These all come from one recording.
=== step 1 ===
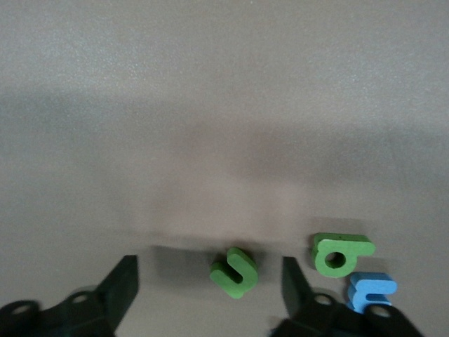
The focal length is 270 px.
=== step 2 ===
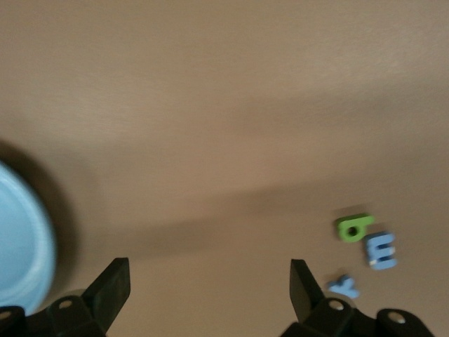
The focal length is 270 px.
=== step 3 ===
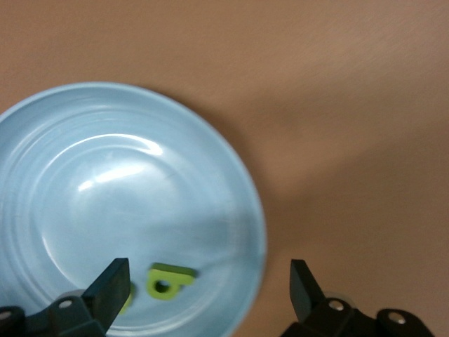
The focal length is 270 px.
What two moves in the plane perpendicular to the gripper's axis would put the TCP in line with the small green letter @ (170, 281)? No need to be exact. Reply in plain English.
Translate 3 centimeters left and 2 centimeters down.
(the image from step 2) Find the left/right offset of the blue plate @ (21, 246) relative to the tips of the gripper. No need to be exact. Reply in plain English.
Probably 19 centimeters left.
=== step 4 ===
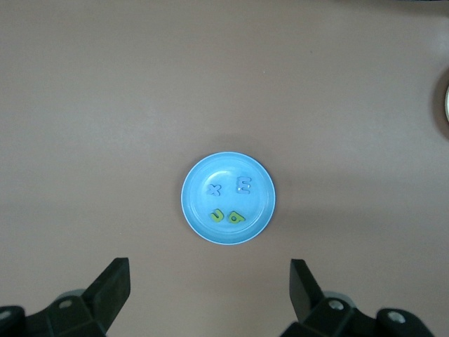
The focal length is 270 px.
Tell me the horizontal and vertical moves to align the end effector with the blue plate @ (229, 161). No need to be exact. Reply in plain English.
The move is 1 centimeter right and 5 centimeters up.
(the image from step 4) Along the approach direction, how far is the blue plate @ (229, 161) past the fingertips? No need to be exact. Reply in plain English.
About 43 centimeters.
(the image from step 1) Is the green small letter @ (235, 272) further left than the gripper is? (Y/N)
N
